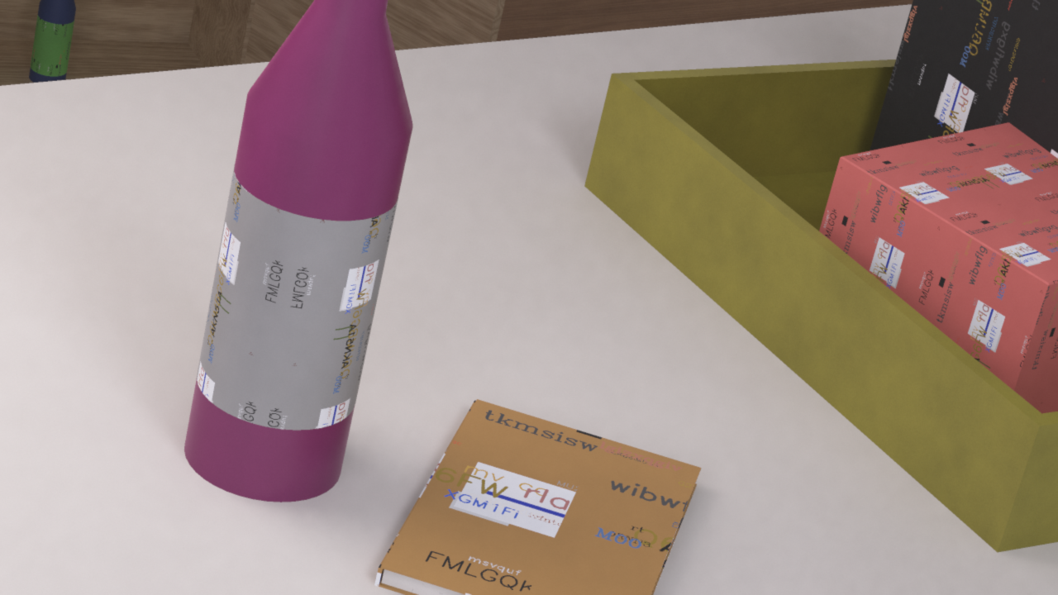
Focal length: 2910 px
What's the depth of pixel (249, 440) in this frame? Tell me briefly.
Pixel (249, 440) sits 1.35 metres from the camera.
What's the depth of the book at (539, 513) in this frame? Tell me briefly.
The book at (539, 513) sits 1.39 metres from the camera.
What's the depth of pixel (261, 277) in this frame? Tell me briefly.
Pixel (261, 277) sits 1.32 metres from the camera.
